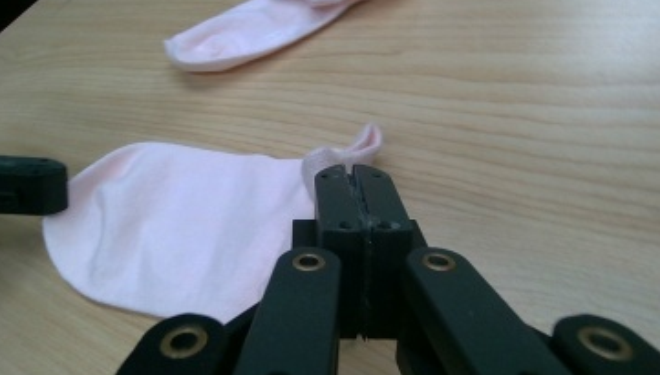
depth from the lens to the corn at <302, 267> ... Not in the image.
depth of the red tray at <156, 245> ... Not found.
